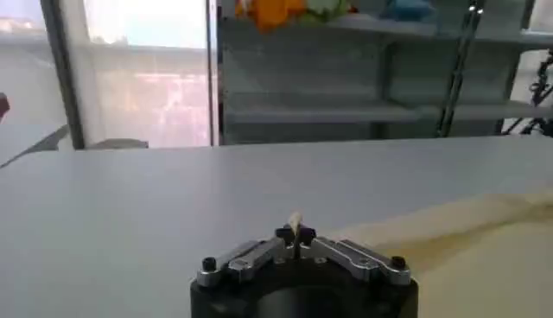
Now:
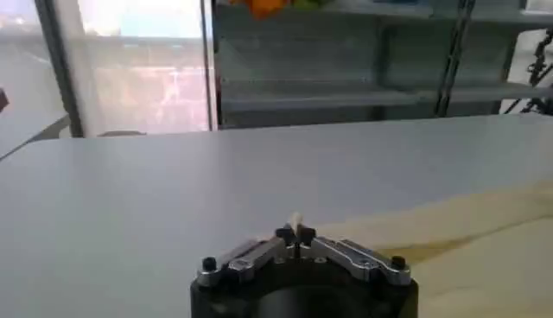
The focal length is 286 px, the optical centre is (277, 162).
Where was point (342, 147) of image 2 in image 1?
[348, 166]
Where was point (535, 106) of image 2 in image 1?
[537, 125]
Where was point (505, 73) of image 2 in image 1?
[507, 92]
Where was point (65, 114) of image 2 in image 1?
[65, 122]
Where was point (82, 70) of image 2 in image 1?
[86, 76]
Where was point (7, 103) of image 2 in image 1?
[8, 108]
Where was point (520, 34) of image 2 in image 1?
[523, 53]
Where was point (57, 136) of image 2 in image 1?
[56, 148]
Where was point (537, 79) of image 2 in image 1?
[539, 99]
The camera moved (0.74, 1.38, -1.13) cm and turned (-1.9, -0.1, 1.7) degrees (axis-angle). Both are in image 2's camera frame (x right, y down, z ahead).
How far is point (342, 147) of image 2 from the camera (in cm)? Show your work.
Same point in image 1: (348, 166)
Lens distortion: small
Without the rotation = (348, 166) rotated by (1.9, 0.1, -1.7) degrees = (348, 154)
Disparity in y = 154 - 147 = 7 px, too small to triangulate
Estimated depth ≈ 48.9 cm
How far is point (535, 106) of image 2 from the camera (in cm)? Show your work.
Same point in image 1: (537, 125)
Lens distortion: small
Without the rotation = (537, 125) rotated by (1.9, 0.1, -1.7) degrees = (538, 107)
Disparity in x = 538 - 535 = 3 px, too small to triangulate
Estimated depth ≈ 195.5 cm
